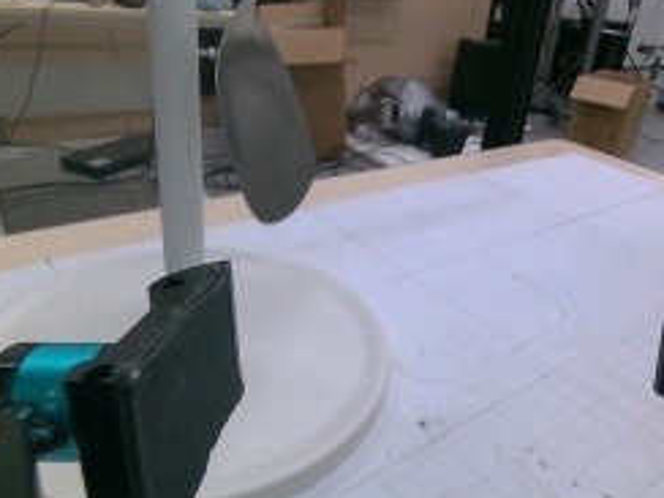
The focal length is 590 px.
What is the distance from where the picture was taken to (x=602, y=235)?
498 mm

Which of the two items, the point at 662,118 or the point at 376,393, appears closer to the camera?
the point at 376,393

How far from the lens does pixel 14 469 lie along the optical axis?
0.057m

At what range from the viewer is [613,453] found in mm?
272

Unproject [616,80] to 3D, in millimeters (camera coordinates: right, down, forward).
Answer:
(1388, -825, 2777)

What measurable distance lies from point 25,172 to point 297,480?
224.0cm

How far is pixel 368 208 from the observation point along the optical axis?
1.689ft

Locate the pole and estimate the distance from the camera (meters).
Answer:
[175,107], 0.254 meters

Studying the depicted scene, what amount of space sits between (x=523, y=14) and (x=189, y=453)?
153.8 centimetres

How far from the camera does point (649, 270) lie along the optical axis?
0.445 metres

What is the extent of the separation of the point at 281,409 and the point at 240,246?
185 millimetres

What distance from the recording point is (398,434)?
10.96 inches

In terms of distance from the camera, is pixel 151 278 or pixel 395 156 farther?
pixel 395 156

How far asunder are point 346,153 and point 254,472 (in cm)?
234.0

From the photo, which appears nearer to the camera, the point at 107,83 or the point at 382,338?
the point at 382,338

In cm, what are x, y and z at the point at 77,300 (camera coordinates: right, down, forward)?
(-14.1, 2.9, 34.6)

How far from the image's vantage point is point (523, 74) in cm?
145.9

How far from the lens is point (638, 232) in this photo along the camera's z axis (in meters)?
0.508
